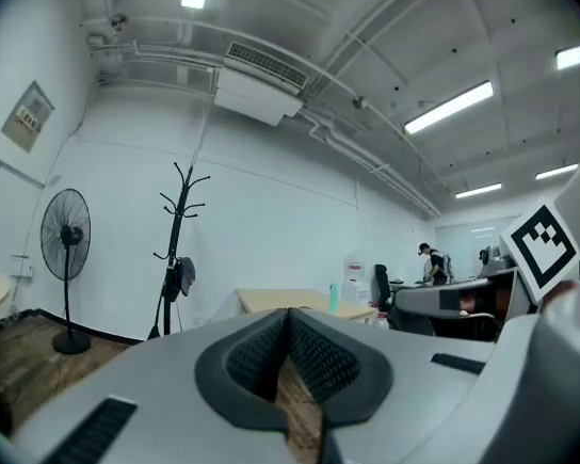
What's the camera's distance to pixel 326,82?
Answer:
2.05 m
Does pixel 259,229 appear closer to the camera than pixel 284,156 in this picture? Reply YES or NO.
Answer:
YES
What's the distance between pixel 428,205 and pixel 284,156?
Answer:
4.47 m
